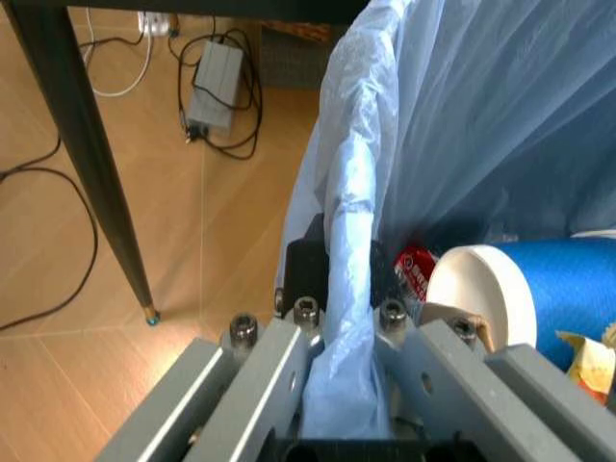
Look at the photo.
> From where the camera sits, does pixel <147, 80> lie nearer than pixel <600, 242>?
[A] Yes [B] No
B
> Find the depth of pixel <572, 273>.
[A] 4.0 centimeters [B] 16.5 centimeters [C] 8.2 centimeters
B
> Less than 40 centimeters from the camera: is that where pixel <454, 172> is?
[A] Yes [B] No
A
